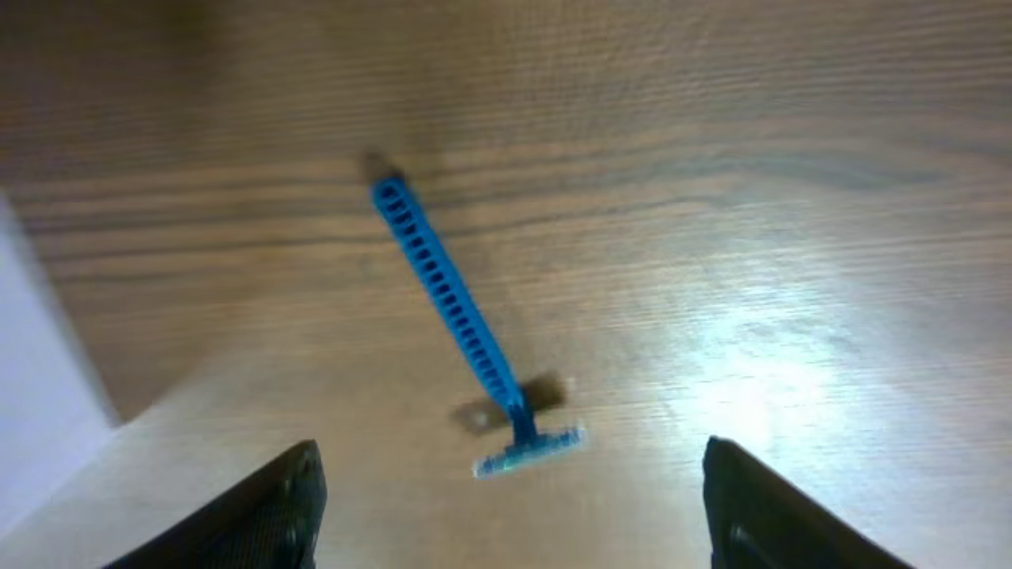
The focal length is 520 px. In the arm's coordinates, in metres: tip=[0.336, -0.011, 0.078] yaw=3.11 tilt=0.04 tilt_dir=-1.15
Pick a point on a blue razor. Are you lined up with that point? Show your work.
Blue razor: pixel (535, 444)
Where the gripper would land: (507, 283)
Gap right in the image: about 0.012 m
Gap up in the image: about -0.060 m
Image right, in the arm's axes = (cos(yaw), sin(yaw)) = (cos(3.11), sin(3.11)) = (-1.000, 0.032)
Image up, in the arm's axes = (-sin(yaw), cos(yaw)) = (-0.032, -1.000)
Move = gap right * image right + gap up * image up = 0.012 * (-1.000, 0.032) + (-0.060) * (-0.032, -1.000) = (-0.010, 0.060) m
Goal = tip + move = (0.336, -0.011) + (-0.010, 0.060) = (0.326, 0.049) m
Length of the move = sqrt((-0.010)^2 + 0.060^2) = 0.061 m
Lined up (within 0.02 m)? 0.061 >= 0.02, so no
